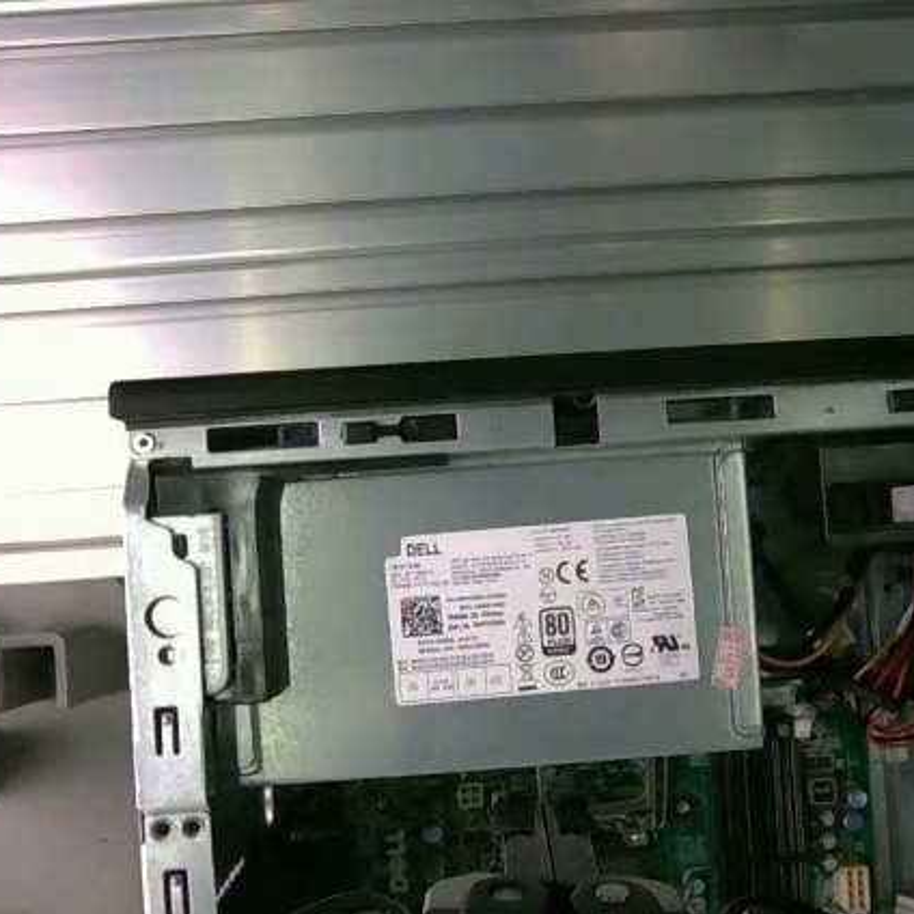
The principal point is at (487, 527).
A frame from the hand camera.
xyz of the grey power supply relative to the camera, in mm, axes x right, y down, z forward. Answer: (0, 25, 215)
